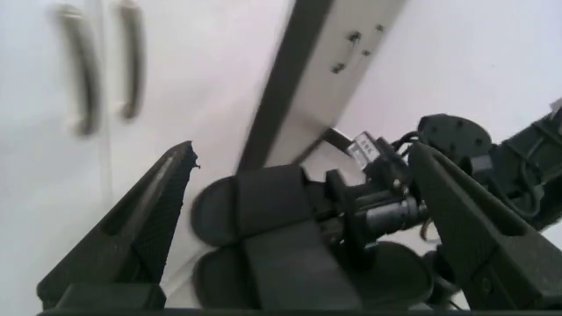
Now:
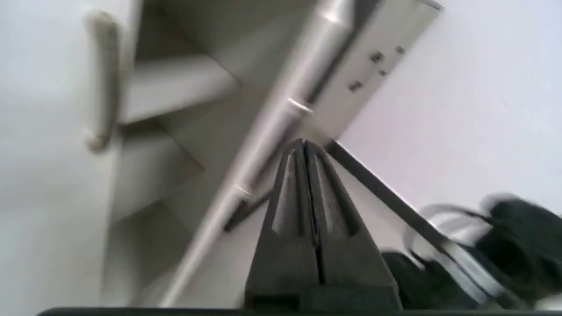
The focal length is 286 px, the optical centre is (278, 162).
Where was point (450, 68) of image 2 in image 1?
[434, 39]
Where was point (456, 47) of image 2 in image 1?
[436, 17]
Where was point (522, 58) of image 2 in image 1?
[504, 17]
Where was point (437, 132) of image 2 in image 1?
[431, 104]
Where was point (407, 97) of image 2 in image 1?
[396, 74]
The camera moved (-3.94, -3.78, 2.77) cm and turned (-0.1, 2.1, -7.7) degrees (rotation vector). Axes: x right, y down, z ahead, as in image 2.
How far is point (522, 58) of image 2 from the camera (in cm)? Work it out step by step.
In image 1: (504, 17)
Lens distortion: too large to triangulate
Depth by eye ≈ 95.2 cm
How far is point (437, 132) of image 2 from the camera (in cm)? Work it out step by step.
In image 1: (431, 104)
Lens distortion: small
With the camera's turn undone = (431, 104) rotated by (0.1, -2.1, 7.7) degrees = (424, 125)
Parallax in x = 424 - 437 = -13 px
Pixels from centre = 424 - 278 = 146 px
Depth = (focal length * move right - pixels from centre * move ahead) / parallax = (286 * (-3.94) - 146 * 2.77) / (-13) = (-1126.84 - 404.42) / (-13) = -1531.26 / (-13) = 117.8 cm
